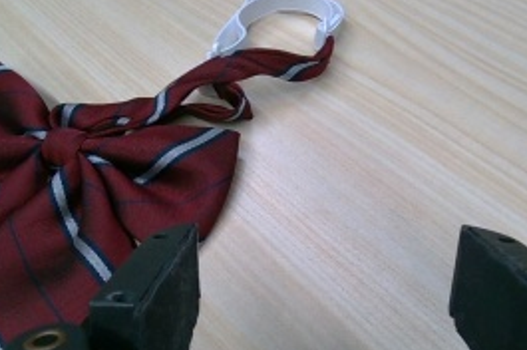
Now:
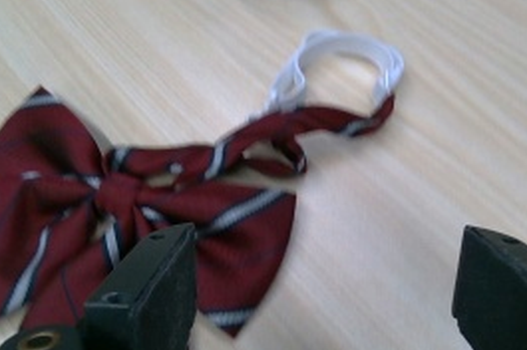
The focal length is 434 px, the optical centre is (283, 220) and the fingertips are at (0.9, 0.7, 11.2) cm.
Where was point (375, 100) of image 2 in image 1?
[317, 46]
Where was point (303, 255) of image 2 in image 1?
[249, 190]
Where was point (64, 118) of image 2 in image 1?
[14, 83]
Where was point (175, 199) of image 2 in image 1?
[119, 144]
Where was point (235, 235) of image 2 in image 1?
[178, 172]
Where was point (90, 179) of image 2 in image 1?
[37, 133]
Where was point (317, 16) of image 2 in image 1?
out of view
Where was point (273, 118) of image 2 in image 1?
[213, 62]
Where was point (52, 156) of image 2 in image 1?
[2, 117]
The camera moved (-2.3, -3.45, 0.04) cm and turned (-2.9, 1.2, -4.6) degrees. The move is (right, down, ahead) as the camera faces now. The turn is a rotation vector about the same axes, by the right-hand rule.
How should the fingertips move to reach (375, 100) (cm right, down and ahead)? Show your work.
Match in image 1: (317, 46)
Lens distortion: small
With the camera's turn undone = (317, 46) rotated by (2.9, -1.2, 4.6) degrees = (324, 23)
Disparity in y = 23 - 100 = -77 px
Pixels from centre = 23 - 220 = -197 px
Depth = (focal length * move down - pixels from centre * move ahead) / disparity = (434 * (-3.45) - (-197) * 0.04) / (-77) = (-1497.3 - (-7.88)) / (-77) = -1489.42 / (-77) = 19.3 cm
Right of the camera = (x - centre x) * depth / focal length = (375 - 283) * 19.3 / 434 = 4.1 cm
Down from the camera = (y - centre y) * depth / focal length = (100 - 220) * 19.3 / 434 = -5.3 cm
From the fingertips = (right, down, depth) - fingertips = (4.1, -5.3, 19.3) - (0.9, 0.7, 11.2) = (3.2, -6.0, 8.1) cm
If I closed now, would that point be between the fingertips? no
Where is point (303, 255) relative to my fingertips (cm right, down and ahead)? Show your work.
Match in image 1: (249, 190)
Lens distortion: small
With the camera's turn undone = (249, 190) rotated by (2.9, -1.2, 4.6) degrees = (243, 165)
Disparity in y = 165 - 255 = -90 px
Pixels from centre = 165 - 220 = -55 px
Depth = (focal length * move down - pixels from centre * move ahead) / disparity = (434 * (-3.45) - (-55) * 0.04) / (-90) = (-1497.3 - (-2.2)) / (-90) = -1495.1 / (-90) = 16.6 cm
Right of the camera = (x - centre x) * depth / focal length = (303 - 283) * 16.6 / 434 = 0.8 cm
Down from the camera = (y - centre y) * depth / focal length = (255 - 220) * 16.6 / 434 = 1.3 cm
From the fingertips = (right, down, depth) - fingertips = (0.8, 1.3, 16.6) - (0.9, 0.7, 11.2) = (-0.1, 0.6, 5.4) cm
If I closed now, would that point be between the fingertips? no
